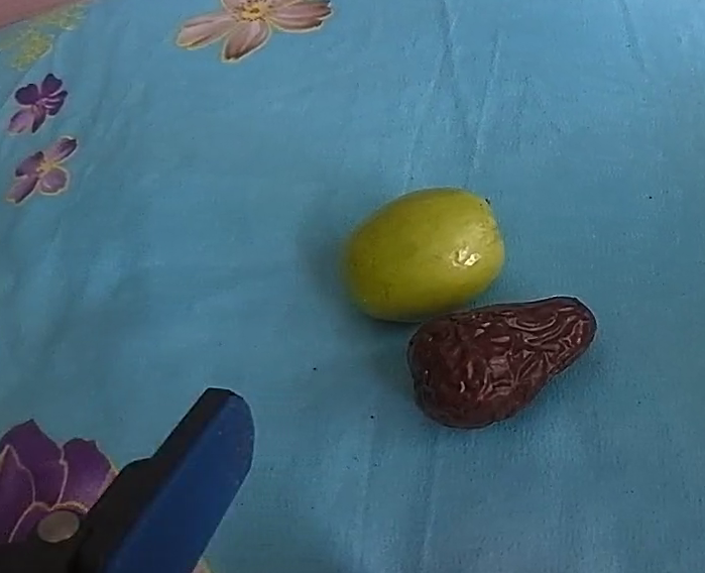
Checking: how far is the blue flowered cloth @ (171,269) from my camera right now? Answer in cm.
Approx. 22.8 cm.
Checking: how far is the green fruit @ (421,254) from my camera right now? Answer in cm.
Approx. 17.7 cm.
Checking: how far is the dark wrinkled date @ (499,360) from my camera right now? Answer in cm.
Approx. 15.6 cm.
